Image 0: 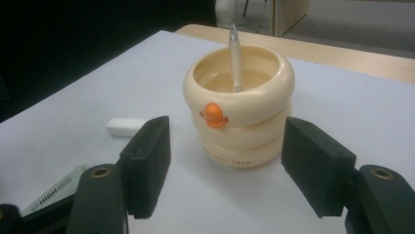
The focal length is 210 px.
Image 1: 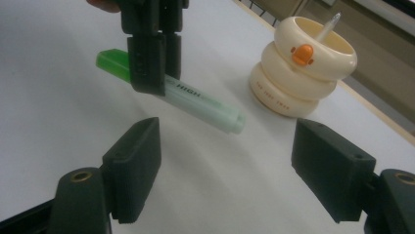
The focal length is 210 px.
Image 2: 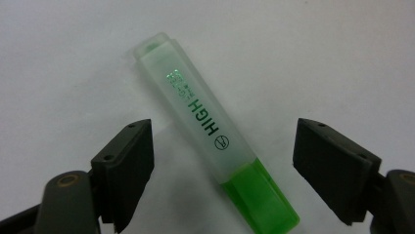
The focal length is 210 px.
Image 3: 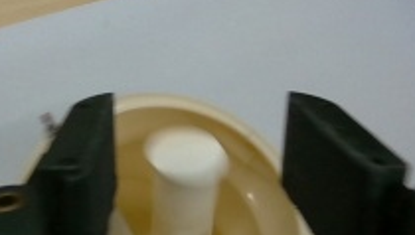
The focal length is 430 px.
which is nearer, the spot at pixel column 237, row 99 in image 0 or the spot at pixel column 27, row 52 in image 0 The spot at pixel column 237, row 99 in image 0
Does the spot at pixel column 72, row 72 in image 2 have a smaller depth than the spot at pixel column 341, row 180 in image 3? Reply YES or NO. NO
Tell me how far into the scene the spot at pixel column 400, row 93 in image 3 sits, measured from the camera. 361 mm
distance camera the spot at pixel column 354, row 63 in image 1 237 mm
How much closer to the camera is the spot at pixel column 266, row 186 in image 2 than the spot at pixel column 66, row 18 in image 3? 191 mm
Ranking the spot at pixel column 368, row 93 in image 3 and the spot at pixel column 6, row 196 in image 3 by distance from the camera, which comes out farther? The spot at pixel column 368, row 93 in image 3
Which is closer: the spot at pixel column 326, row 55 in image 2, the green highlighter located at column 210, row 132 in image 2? The green highlighter located at column 210, row 132 in image 2
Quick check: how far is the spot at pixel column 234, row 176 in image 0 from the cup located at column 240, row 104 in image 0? 96 mm
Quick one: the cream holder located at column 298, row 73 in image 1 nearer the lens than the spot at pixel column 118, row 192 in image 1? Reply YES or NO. NO
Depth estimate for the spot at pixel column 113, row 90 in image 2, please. 117 mm
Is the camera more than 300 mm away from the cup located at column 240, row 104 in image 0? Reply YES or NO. NO
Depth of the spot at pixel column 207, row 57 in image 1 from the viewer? 322 mm
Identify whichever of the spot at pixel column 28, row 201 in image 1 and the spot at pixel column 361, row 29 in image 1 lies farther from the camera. The spot at pixel column 361, row 29 in image 1
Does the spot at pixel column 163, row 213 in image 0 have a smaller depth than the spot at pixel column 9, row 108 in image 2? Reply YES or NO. NO
